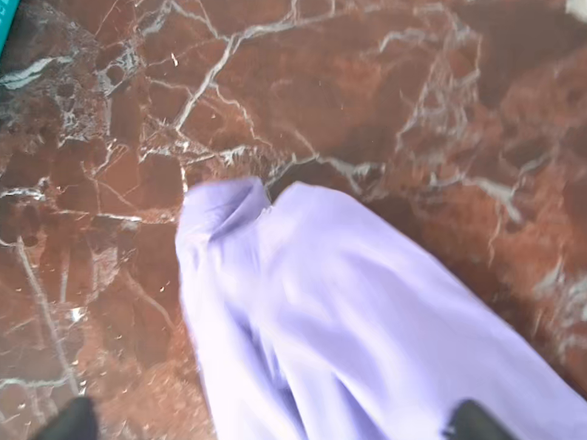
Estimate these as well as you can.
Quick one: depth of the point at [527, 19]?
0.248 m
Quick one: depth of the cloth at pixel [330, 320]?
0.229 m
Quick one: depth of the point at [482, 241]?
0.240 m
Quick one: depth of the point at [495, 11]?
0.254 m
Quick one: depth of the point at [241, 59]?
0.302 m
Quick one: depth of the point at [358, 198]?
0.263 m
